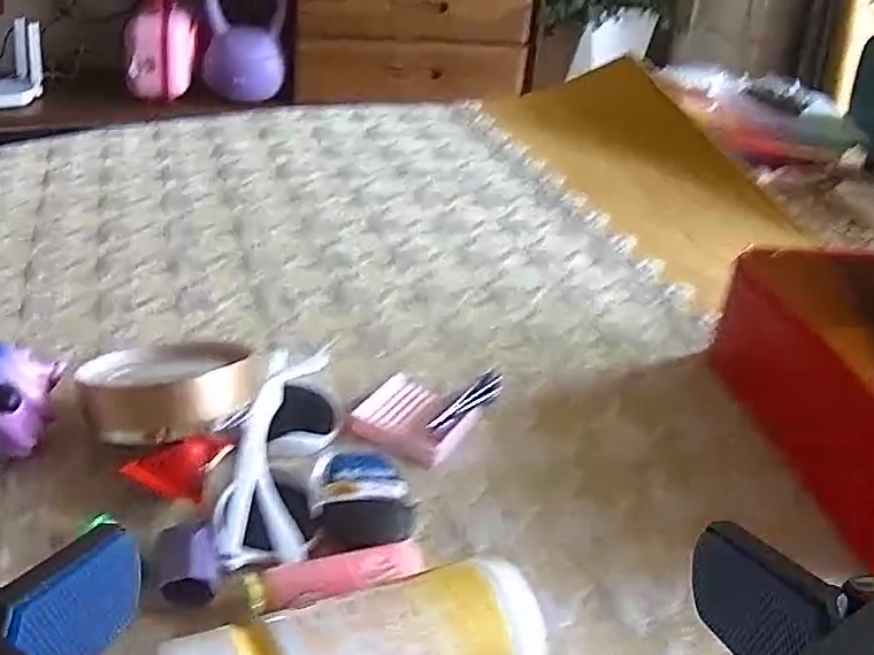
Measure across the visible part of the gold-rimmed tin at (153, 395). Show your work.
Actual span: about 7.0 cm
Edge pixels: (80, 406), (254, 382)
Apparent span = sqrt((254 - 80)^2 + (406 - 382)^2) = 176 px
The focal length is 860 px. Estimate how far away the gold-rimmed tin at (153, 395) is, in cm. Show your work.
Distance = focal length * actual span / apparent span = 860 * 7.0 / 176 = 34.2 cm
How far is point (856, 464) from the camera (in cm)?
32.3
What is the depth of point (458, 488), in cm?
34.7
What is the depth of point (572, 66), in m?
1.862
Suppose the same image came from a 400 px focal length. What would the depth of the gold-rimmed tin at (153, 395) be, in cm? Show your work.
Distance = focal length * actual span / apparent span = 400 * 7.0 / 176 = 15.9 cm
